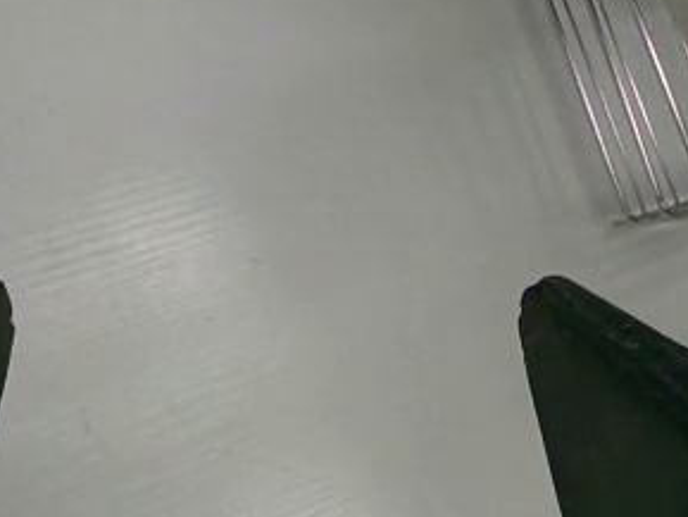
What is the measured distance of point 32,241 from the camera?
335 millimetres

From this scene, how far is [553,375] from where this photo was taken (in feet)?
0.454

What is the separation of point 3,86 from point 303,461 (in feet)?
0.608

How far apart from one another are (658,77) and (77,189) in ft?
1.192

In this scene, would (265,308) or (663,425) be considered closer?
(663,425)

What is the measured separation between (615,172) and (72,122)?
30.0 cm

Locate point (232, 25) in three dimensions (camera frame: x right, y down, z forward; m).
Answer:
(-0.049, -0.103, 0.402)

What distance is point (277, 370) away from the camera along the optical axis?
0.378m

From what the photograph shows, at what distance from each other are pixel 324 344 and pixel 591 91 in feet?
0.762

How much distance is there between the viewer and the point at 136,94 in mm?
370

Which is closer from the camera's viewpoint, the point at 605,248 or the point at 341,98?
the point at 341,98

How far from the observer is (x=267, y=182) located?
0.395 metres

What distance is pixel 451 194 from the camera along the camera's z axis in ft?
1.468

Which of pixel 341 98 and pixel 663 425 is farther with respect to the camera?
pixel 341 98

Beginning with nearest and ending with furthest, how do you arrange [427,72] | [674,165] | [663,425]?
[663,425] < [427,72] < [674,165]

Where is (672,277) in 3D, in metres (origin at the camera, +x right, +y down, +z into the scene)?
(0.180, 0.010, 0.520)

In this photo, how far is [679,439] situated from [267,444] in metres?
0.288

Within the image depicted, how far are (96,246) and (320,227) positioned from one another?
3.95 inches

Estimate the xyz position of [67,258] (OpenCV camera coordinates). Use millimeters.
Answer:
(-102, 0, 341)

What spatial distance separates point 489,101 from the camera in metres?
0.476

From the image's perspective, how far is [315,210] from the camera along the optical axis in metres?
0.404

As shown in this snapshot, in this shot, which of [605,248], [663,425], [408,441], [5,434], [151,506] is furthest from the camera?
[605,248]

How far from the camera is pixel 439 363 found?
42.1 cm
